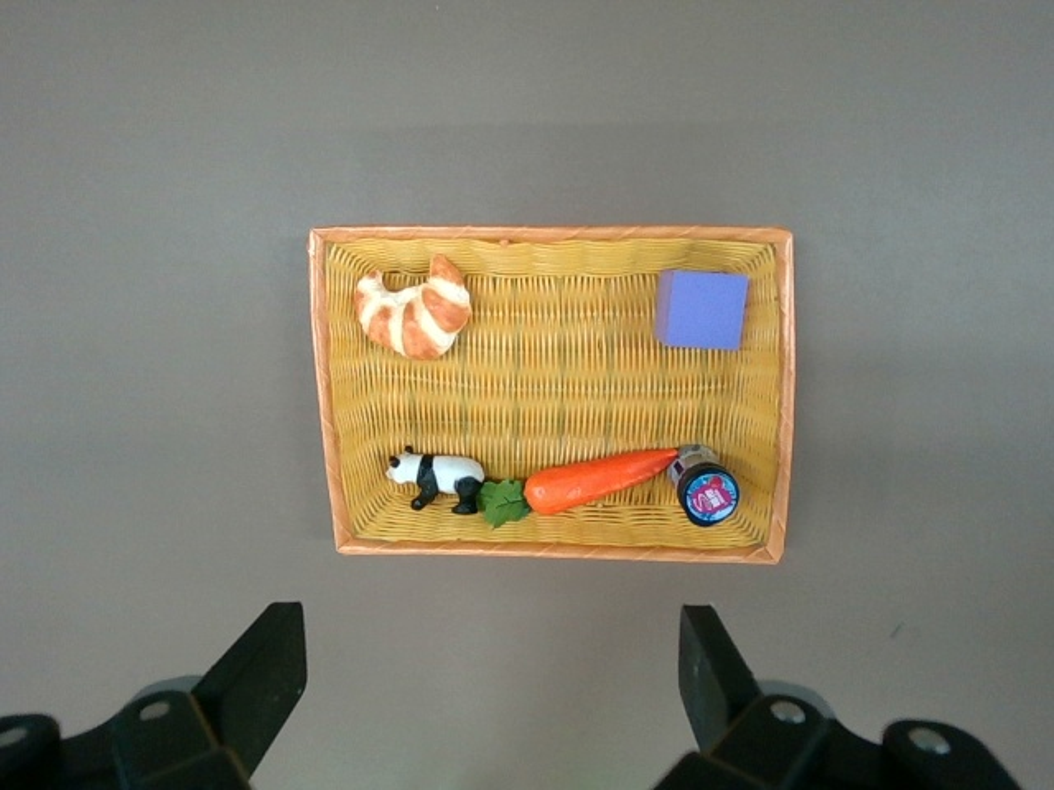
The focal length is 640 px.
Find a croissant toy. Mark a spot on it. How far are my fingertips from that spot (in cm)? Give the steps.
Where the fingertips would meet: at (492, 643), depth ≈ 16.4 cm
Croissant toy: at (419, 320), depth ≈ 54.4 cm
Forward = object depth − fingertip depth = 54.4 − 16.4 = 38.0 cm
Right of the fingertips ≈ -8.6 cm
Down from the fingertips ≈ -13.2 cm
Total distance = √(forward² + right² + down²) = √(38.0² + (-8.6)² + (-13.2)²) = 41.1 cm
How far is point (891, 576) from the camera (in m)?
0.612
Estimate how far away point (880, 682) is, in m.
0.631
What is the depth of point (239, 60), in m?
0.558
